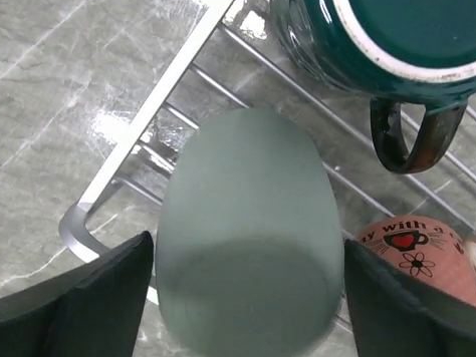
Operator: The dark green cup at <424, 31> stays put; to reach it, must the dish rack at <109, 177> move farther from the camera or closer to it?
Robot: closer
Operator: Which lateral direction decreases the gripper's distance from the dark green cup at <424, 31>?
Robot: right
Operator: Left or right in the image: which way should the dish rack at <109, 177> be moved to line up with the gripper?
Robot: right
